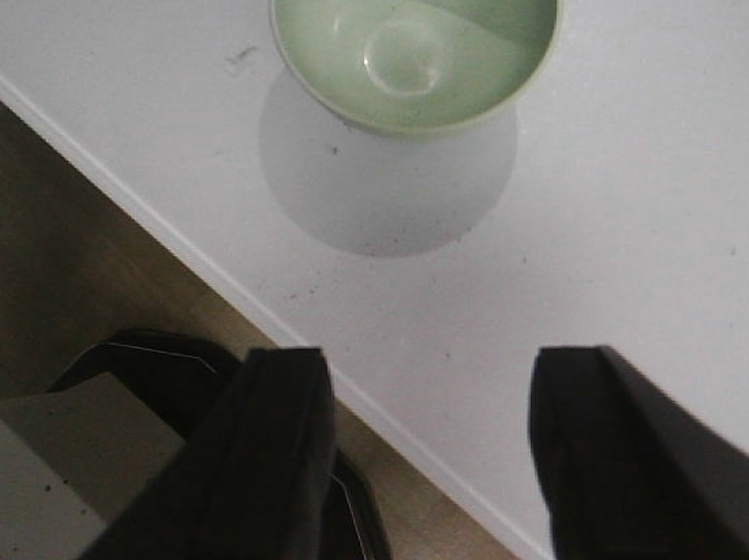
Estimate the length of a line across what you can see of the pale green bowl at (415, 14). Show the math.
Physical size ≈ 12.8 cm
Edges: (273, 21), (557, 21)
Apparent size = 557 − 273 = 284 px
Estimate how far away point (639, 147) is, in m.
0.35
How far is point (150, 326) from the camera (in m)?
1.10
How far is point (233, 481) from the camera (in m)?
0.08
